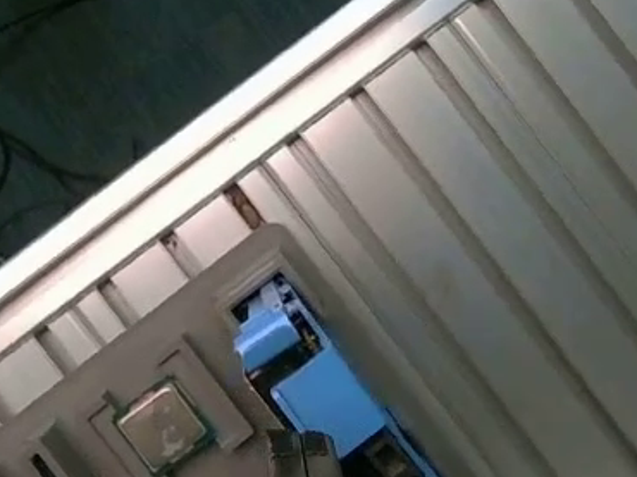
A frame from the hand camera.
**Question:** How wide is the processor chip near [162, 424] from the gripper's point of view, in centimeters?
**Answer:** 3.4 cm

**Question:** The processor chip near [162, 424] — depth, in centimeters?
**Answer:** 32.2 cm

